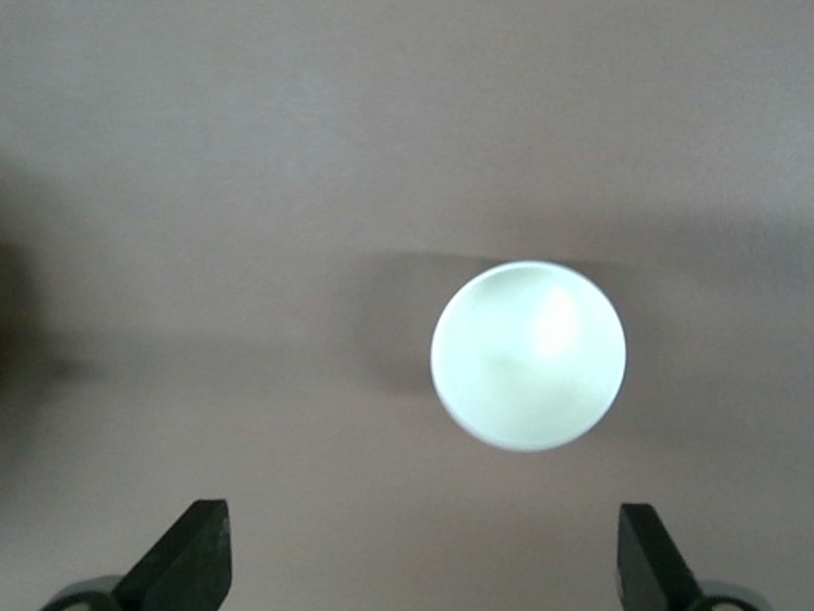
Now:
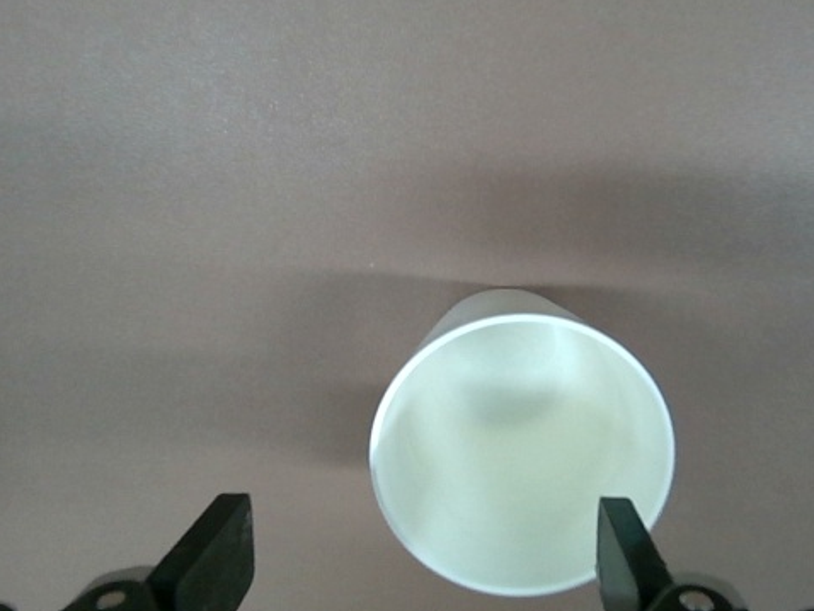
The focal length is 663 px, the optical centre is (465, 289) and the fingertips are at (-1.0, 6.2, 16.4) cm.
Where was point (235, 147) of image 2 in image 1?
[328, 163]
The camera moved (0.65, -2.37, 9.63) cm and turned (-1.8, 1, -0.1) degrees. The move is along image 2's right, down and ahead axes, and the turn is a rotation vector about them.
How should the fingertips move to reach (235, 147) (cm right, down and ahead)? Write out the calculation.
In image 1: (328, 163)
Lens distortion: small
Without the rotation = (328, 163) rotated by (1.8, -1, 0.1) degrees = (315, 141)
Parallax in x = 315 − 235 = 80 px
Pixels from centre = 315 − 465 = -150 px
Depth = (focal length × move right − pixels from centre × move ahead) / parallax = (663 × 0.65 − (-150) × 9.63) / 80 = (430.95 − (-1444.5)) / 80 = 1875.45 / 80 = 23.4 cm
Right of the camera = (x − centre x) × depth / focal length = (235 − 465) × 23.4 / 663 = -8.1 cm
Down from the camera = (y − centre y) × depth / focal length = (147 − 289) × 23.4 / 663 = -5.0 cm
From the fingertips = (right, down, depth) − fingertips = (-8.1, -5.0, 23.4) − (-1.0, 6.2, 16.4) = (-7.1, -11.2, 7.0) cm
Is that point where the fingertips would close? no
